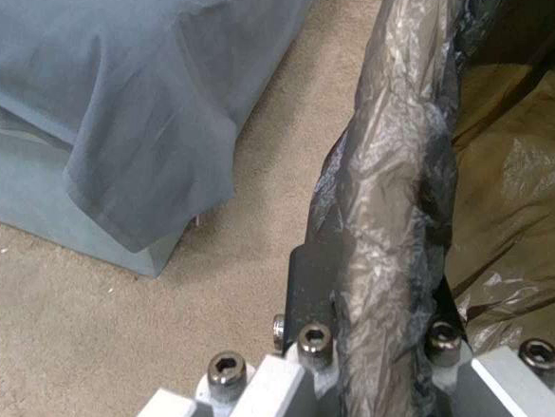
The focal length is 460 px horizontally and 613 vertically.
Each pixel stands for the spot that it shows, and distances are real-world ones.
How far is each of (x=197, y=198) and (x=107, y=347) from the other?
19.3 centimetres

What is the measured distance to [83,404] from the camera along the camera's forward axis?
1.773ft

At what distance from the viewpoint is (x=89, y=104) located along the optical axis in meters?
0.43

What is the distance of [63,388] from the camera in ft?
1.82

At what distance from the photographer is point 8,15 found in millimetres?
444

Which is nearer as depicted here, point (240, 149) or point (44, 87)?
point (44, 87)

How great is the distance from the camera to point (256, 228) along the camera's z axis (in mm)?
670

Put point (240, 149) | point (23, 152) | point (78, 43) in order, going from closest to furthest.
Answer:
point (78, 43), point (23, 152), point (240, 149)

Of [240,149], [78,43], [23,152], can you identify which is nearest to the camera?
[78,43]

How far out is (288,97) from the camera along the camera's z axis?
2.751 ft

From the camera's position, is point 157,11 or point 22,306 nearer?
point 157,11

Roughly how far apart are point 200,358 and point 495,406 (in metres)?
0.51

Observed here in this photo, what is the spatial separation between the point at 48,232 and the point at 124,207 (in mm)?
242

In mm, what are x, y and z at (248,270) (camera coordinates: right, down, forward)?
(-38, 62, 630)

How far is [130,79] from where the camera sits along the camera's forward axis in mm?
430

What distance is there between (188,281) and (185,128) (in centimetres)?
20.7

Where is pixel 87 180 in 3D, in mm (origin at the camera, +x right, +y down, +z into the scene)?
(-173, -20, 441)

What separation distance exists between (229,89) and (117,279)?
9.57 inches

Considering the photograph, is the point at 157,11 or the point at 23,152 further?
the point at 23,152

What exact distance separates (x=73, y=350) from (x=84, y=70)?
0.28 metres

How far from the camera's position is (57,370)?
56.7cm

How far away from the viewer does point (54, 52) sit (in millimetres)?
431

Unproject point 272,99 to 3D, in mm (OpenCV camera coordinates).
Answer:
(-8, -147, 840)
